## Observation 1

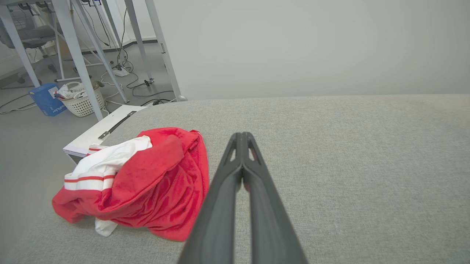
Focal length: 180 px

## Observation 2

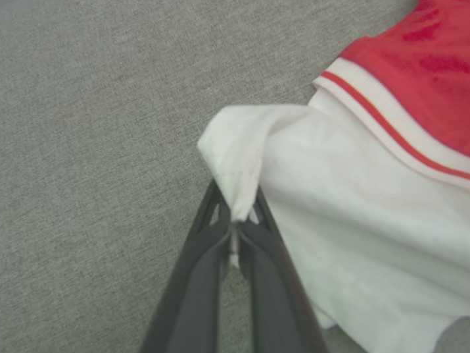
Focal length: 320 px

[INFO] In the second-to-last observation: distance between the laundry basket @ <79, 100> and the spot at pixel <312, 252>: 146.0 centimeters
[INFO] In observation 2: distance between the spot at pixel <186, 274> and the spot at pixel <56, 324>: 10.7 centimeters
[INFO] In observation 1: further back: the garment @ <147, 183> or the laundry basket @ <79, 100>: the laundry basket
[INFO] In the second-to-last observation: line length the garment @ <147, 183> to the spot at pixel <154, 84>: 151.9 centimeters
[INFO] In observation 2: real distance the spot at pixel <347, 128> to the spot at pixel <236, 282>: 8.0 centimeters
